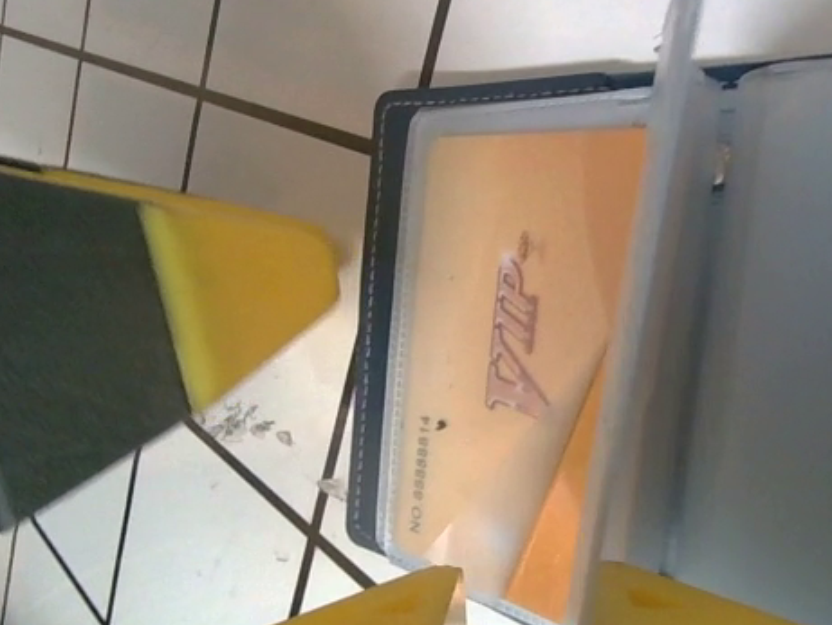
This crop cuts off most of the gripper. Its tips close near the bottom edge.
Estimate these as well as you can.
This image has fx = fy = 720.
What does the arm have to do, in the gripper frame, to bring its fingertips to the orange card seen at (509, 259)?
left by 2 mm / up by 26 mm / forward by 58 mm
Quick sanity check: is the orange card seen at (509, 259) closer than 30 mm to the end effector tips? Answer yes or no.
no
